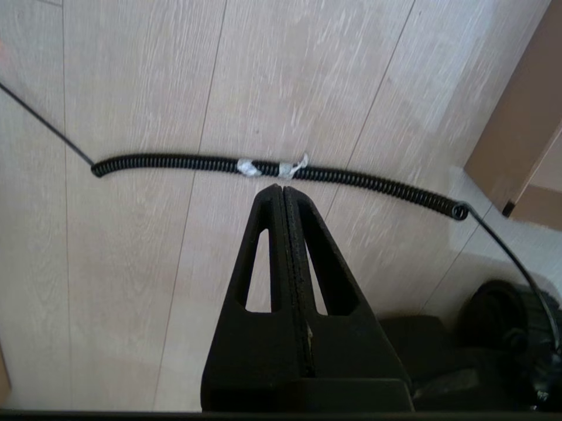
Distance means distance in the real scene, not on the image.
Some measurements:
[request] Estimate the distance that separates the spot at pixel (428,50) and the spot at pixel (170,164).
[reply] 35.7 cm
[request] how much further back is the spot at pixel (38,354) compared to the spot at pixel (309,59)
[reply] 34.4 cm
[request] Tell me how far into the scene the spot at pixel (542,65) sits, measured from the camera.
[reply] 40.9 cm
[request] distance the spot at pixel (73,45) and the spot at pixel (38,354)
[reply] 69.8 cm
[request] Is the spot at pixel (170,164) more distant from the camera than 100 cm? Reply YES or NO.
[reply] NO
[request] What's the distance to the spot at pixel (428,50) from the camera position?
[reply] 45.4 cm
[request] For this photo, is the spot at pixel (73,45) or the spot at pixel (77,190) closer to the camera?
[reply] the spot at pixel (73,45)
